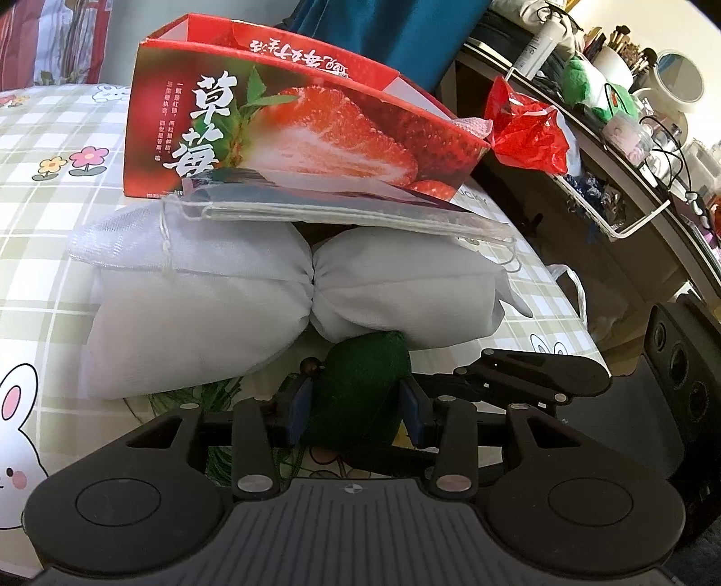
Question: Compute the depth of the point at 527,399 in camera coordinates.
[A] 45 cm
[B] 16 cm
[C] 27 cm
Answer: [B]

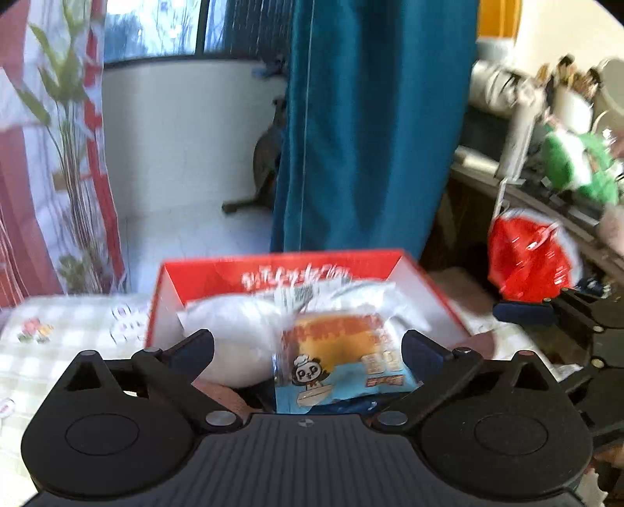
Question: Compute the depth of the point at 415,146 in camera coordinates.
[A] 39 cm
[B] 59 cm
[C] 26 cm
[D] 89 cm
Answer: [A]

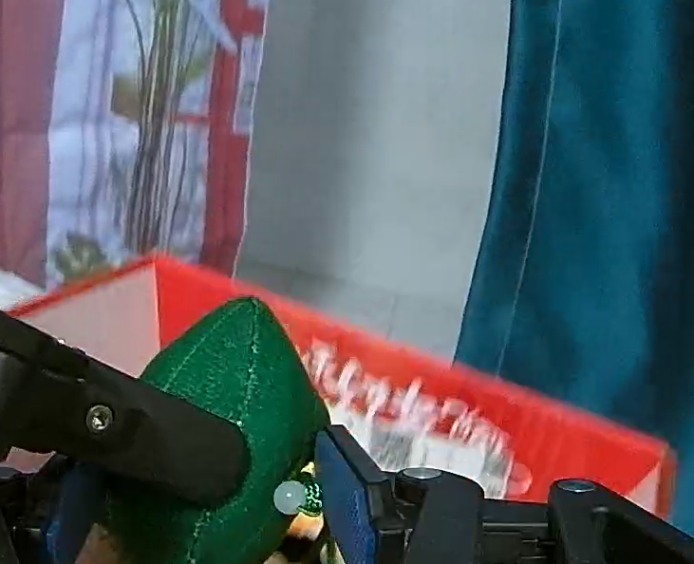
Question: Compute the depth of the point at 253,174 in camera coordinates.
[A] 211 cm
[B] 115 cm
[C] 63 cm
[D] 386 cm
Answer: [A]

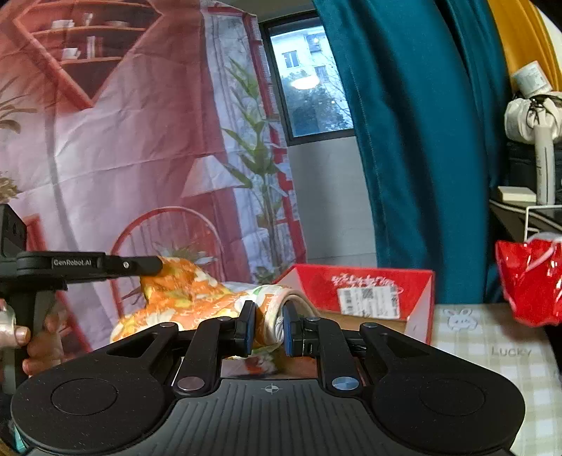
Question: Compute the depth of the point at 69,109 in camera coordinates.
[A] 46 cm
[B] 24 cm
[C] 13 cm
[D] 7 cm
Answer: [A]

